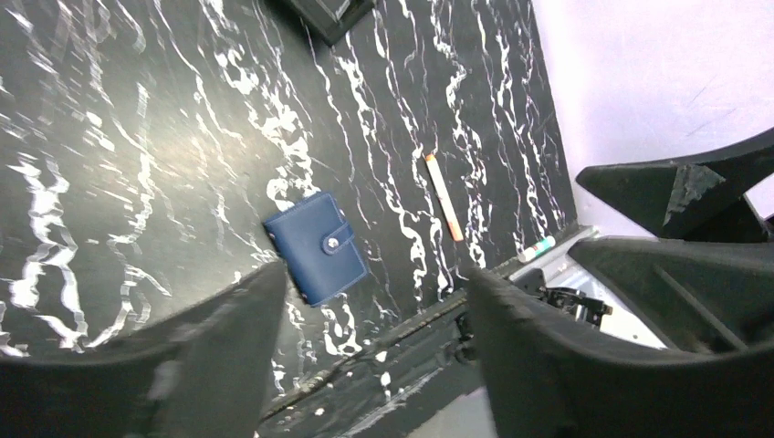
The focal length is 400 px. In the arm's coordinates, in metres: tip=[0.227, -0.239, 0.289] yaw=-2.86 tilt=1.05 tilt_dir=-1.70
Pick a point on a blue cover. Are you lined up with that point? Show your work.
Blue cover: at (310, 230)
Spot straight below the gripper: (212, 251)
Offset right in the image ≈ 0.093 m
Offset up in the image ≈ 0.021 m
Image right, in the arm's axes = (cos(yaw), sin(yaw)) = (cos(-2.86), sin(-2.86)) = (-0.961, -0.278)
Image up, in the arm's axes = (-sin(yaw), cos(yaw)) = (0.278, -0.961)
Move = offset right · image right + offset up · image up = 0.093 · (-0.961, -0.278) + 0.021 · (0.278, -0.961) = (-0.084, -0.046) m
Target = tip + move = (0.227, -0.239) + (-0.084, -0.046) = (0.143, -0.285) m
Length of the move = √((-0.084)² + (-0.046)²) = 0.096 m
Lined up (within 0.02 m)? 0.096 ≥ 0.02, so no
